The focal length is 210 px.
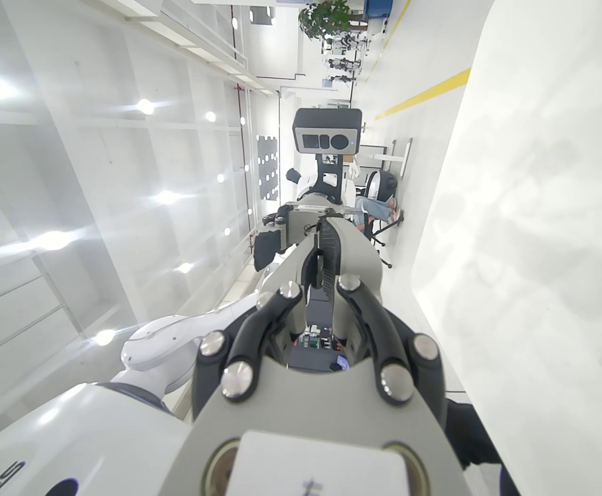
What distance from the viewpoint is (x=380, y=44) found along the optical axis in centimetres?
466.1

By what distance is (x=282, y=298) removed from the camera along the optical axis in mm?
85

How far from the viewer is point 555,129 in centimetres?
23.2

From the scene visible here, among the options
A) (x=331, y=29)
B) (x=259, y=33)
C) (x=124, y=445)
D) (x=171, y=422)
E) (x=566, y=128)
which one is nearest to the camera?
(x=566, y=128)

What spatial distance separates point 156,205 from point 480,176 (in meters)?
5.414

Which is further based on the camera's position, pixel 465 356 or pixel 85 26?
pixel 85 26

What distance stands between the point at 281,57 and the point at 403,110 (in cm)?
546.3

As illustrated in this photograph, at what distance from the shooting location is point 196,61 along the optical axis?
4.966 meters

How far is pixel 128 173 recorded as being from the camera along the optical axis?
384.1cm

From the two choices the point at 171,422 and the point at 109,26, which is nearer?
the point at 171,422

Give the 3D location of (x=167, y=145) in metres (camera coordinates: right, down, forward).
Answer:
(-3.203, -1.836, 4.435)

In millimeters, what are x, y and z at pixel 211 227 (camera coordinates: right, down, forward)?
(-2988, -122, 5803)

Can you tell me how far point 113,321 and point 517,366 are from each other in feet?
18.740

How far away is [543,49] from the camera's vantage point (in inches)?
10.00

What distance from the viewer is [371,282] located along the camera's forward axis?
10.2 centimetres

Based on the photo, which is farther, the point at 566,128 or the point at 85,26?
the point at 85,26

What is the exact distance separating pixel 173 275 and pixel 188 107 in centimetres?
391.5

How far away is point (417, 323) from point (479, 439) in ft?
4.613

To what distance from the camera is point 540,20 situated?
0.855ft

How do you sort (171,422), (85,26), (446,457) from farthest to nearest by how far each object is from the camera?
(85,26) > (171,422) > (446,457)

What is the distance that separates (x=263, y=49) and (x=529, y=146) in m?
8.238

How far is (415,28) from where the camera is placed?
267.1cm

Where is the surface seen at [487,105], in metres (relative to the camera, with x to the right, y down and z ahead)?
(0.276, -0.206, 0.343)
